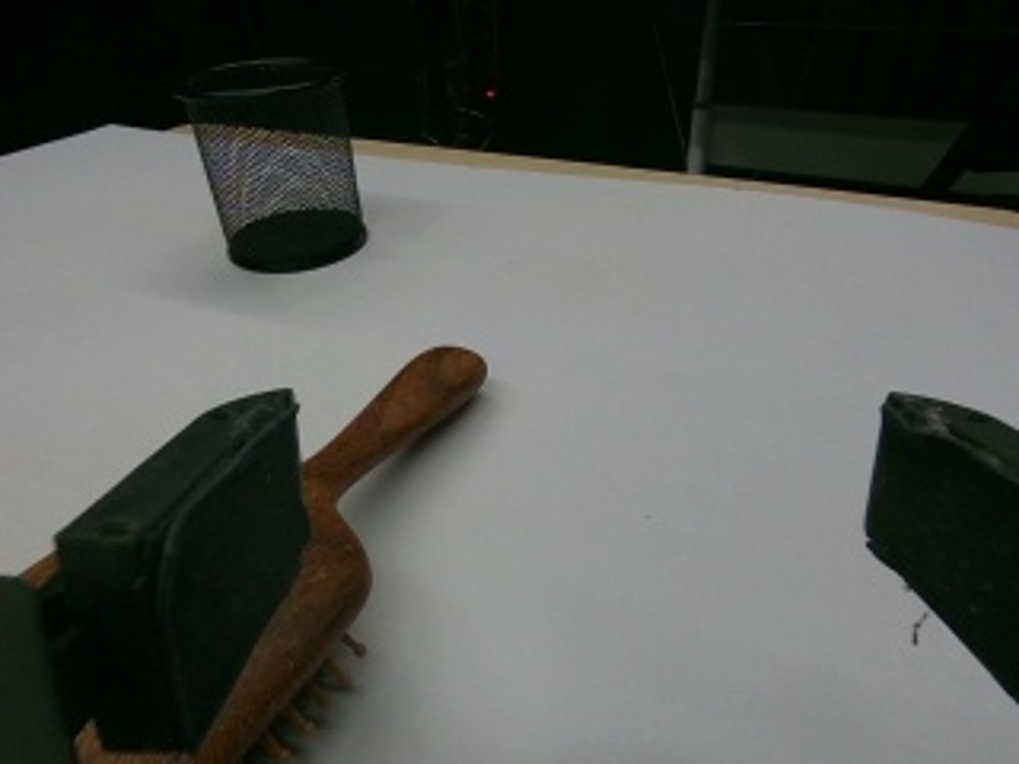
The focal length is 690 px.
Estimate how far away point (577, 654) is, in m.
0.190
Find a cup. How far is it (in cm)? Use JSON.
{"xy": [265, 103], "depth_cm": 34.1}
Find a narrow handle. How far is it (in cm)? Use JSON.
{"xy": [434, 386], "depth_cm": 25.7}
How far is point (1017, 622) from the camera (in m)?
0.068
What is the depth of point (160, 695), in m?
0.064
